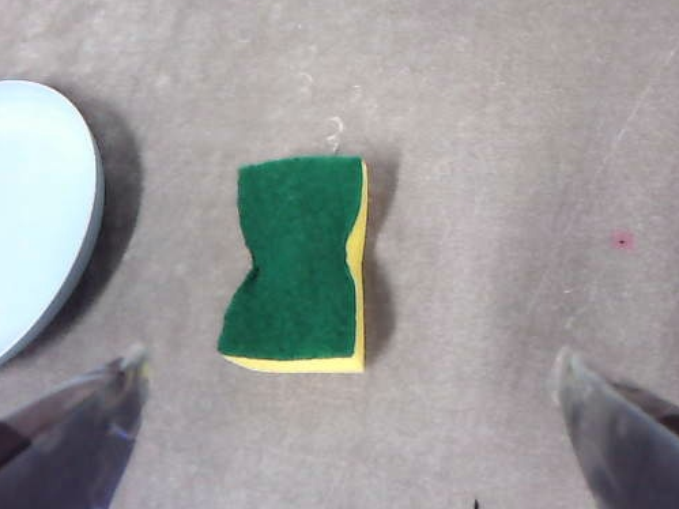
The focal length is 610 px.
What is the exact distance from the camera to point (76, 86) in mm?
420

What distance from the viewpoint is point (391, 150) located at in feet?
1.07

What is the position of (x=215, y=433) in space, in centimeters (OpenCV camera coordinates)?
(-6.1, 8.8, 30.6)

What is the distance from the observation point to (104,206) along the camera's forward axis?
0.38m

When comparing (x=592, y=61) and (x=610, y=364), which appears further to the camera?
(x=592, y=61)

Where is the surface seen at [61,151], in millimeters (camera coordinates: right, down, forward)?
(-174, -65, 390)

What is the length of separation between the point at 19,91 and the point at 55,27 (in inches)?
2.98

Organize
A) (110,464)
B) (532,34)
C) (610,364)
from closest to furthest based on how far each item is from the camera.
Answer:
(110,464) → (610,364) → (532,34)

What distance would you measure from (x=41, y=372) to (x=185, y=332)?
90mm

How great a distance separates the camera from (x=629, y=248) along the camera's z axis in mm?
272

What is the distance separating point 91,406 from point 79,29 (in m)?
0.41

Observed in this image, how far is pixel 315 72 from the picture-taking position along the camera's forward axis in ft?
1.19

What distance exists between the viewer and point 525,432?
26.1 centimetres

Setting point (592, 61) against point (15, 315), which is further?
point (15, 315)

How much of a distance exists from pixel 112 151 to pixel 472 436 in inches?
10.88

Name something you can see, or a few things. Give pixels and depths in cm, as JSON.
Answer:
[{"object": "sponge", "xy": [344, 364], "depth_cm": 27.5}]

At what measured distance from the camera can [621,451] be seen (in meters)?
0.11

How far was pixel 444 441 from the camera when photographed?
10.65 inches
